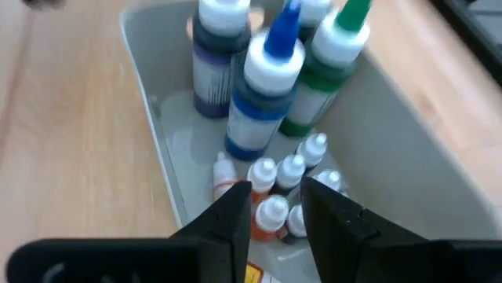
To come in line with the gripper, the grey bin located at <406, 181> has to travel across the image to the left.
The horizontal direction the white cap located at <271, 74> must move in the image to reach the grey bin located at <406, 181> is right.
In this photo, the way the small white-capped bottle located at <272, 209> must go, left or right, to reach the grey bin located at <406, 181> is right.
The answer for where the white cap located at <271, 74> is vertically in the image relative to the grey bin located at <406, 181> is up.
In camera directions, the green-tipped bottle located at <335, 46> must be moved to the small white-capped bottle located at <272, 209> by 0.03 m left, 0.09 m down and 0.00 m forward.
